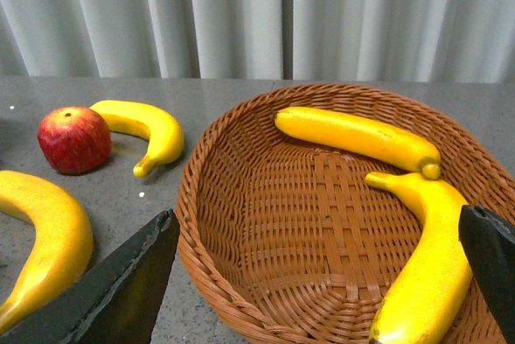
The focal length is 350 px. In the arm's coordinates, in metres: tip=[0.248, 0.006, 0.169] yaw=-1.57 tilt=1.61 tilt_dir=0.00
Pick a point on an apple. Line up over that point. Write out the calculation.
Apple: pixel (73, 134)
Where the gripper would land: below the picture
Offset right in the picture: about -0.228 m
Offset up in the picture: about 0.244 m
Picture right, in the arm's axes = (cos(yaw), sin(yaw)) = (cos(-1.57), sin(-1.57)) = (0.001, -1.000)
Picture up, in the arm's axes = (-sin(yaw), cos(yaw)) = (1.000, 0.001)
Move = offset right * picture right + offset up * picture up = -0.228 * (0.001, -1.000) + 0.244 * (1.000, 0.001) = (0.244, 0.228) m
New position = tip + move = (0.248, 0.006) + (0.244, 0.228) = (0.492, 0.234) m
Distance to move = sqrt(0.244^2 + 0.228^2) = 0.334 m
Lined up before moving (within 0.02 m)? 0.334 >= 0.02, so no
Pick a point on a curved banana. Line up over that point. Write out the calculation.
Curved banana: pixel (63, 248)
Where the gripper would land: below the picture
Offset right in the picture: about -0.167 m
Offset up in the picture: about 0.105 m
Picture right, in the arm's axes = (cos(yaw), sin(yaw)) = (cos(-1.57), sin(-1.57)) = (0.001, -1.000)
Picture up, in the arm's axes = (-sin(yaw), cos(yaw)) = (1.000, 0.001)
Move = offset right * picture right + offset up * picture up = -0.167 * (0.001, -1.000) + 0.105 * (1.000, 0.001) = (0.105, 0.167) m
New position = tip + move = (0.248, 0.006) + (0.105, 0.167) = (0.353, 0.173) m
Distance to move = sqrt(0.105^2 + 0.167^2) = 0.197 m
Lined up before moving (within 0.02 m)? 0.197 >= 0.02, so no
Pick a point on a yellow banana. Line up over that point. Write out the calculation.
Yellow banana: pixel (379, 140)
Where the gripper would land: below the picture
Offset right in the picture: about 0.090 m
Offset up in the picture: about 0.234 m
Picture right, in the arm's axes = (cos(yaw), sin(yaw)) = (cos(-1.57), sin(-1.57)) = (0.001, -1.000)
Picture up, in the arm's axes = (-sin(yaw), cos(yaw)) = (1.000, 0.001)
Move = offset right * picture right + offset up * picture up = 0.090 * (0.001, -1.000) + 0.234 * (1.000, 0.001) = (0.234, -0.090) m
New position = tip + move = (0.248, 0.006) + (0.234, -0.090) = (0.482, -0.084) m
Distance to move = sqrt(0.234^2 + (-0.090)^2) = 0.251 m
Lined up before moving (within 0.02 m)? 0.251 >= 0.02, so no
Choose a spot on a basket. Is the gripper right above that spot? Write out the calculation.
Basket: pixel (294, 249)
Where the gripper would land: below the picture
Offset right in the picture: about 0.000 m
Offset up in the picture: about 0.126 m
Picture right, in the arm's axes = (cos(yaw), sin(yaw)) = (cos(-1.57), sin(-1.57)) = (0.001, -1.000)
Picture up, in the arm's axes = (-sin(yaw), cos(yaw)) = (1.000, 0.001)
Move = offset right * picture right + offset up * picture up = 0.000 * (0.001, -1.000) + 0.126 * (1.000, 0.001) = (0.126, 0.000) m
New position = tip + move = (0.248, 0.006) + (0.126, 0.000) = (0.374, 0.006) m
Distance to move = sqrt(0.126^2 + 0.000^2) = 0.126 m
Lined up (within 0.02 m)? 0.126 >= 0.02, so no
